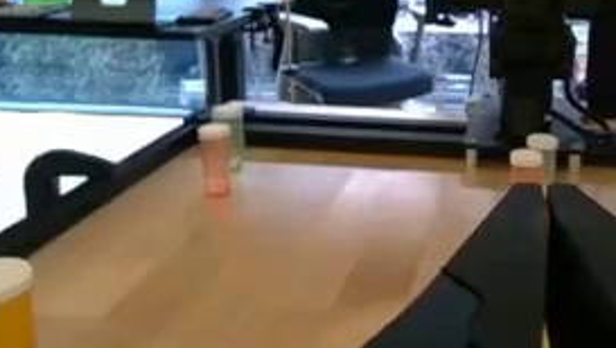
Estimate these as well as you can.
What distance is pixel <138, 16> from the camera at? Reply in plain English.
Depth: 223.9cm.
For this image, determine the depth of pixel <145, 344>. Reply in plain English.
Around 48.8cm.
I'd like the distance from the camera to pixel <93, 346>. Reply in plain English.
I'd estimate 49.2cm.
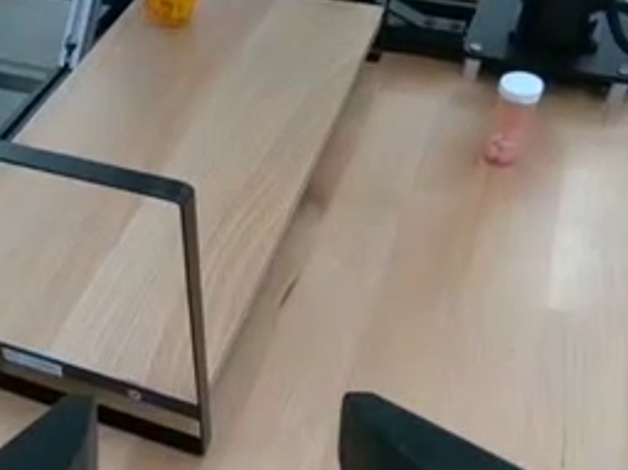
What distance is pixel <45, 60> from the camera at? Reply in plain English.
Depth: 224.9cm.
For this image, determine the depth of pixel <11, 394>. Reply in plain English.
Around 42.7cm.
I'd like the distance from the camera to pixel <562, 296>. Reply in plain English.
I'd estimate 51.7cm.
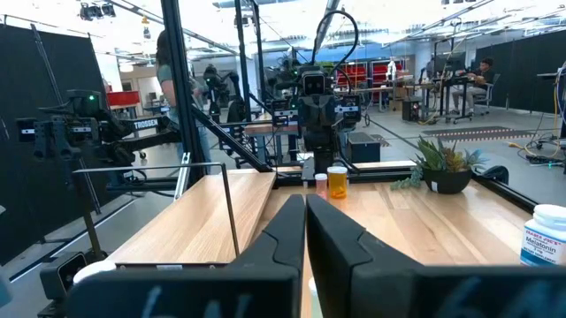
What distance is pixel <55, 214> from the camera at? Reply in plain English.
Depth: 267.7cm.
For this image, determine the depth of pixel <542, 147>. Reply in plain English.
Around 390.8cm.
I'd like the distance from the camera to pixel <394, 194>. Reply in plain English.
I'd estimate 65.9cm.
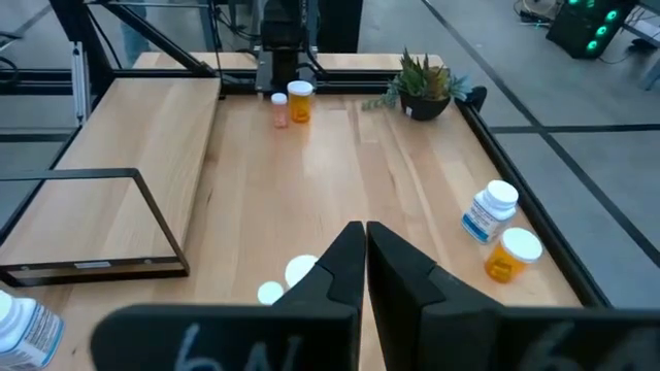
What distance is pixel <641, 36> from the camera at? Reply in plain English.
Depth: 312.4cm.
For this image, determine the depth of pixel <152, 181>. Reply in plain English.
Around 46.0cm.
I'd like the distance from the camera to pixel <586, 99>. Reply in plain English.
I'd estimate 258.1cm.
